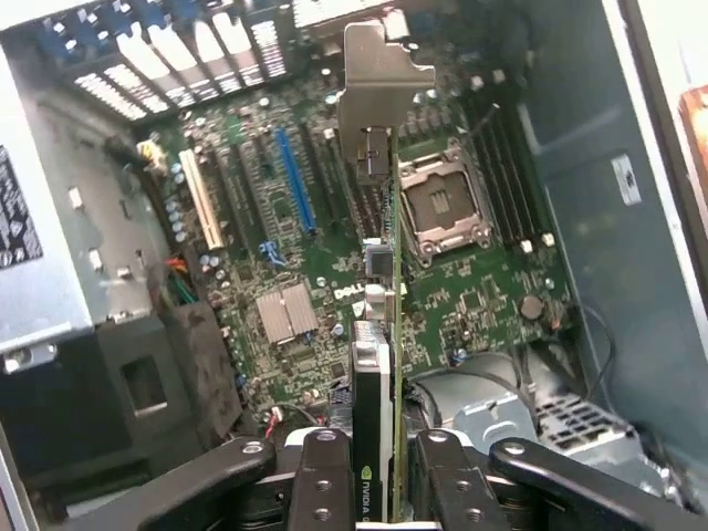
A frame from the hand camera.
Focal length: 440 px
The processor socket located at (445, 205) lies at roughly 38.4 centimeters from the camera.
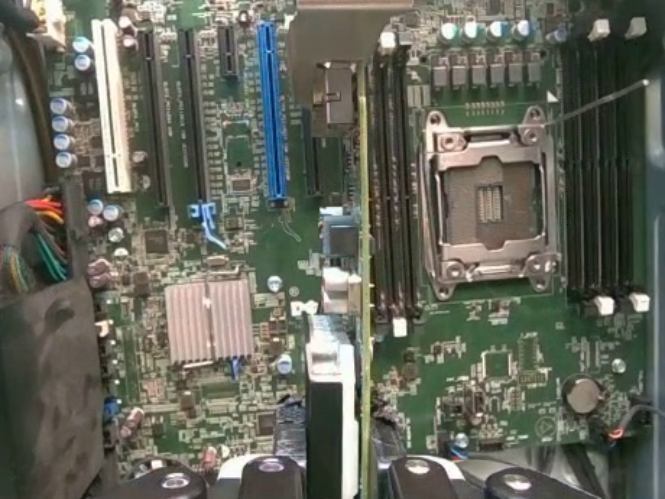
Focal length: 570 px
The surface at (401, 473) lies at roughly 10.6 centimeters from the camera.
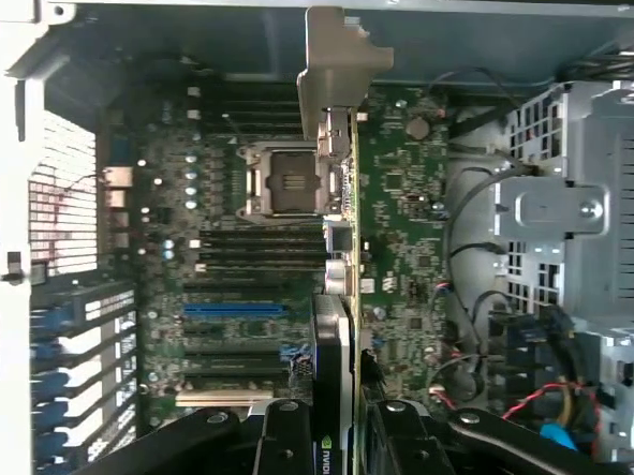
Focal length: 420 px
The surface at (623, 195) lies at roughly 31.9 centimeters from the camera.
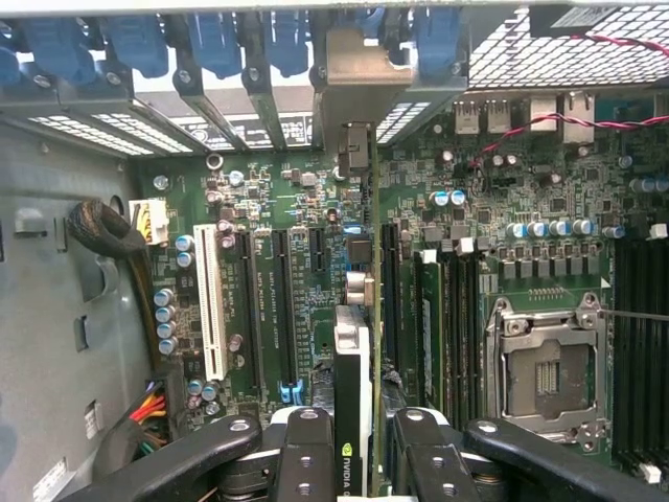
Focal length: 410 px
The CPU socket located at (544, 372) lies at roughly 25.0 centimeters from the camera.
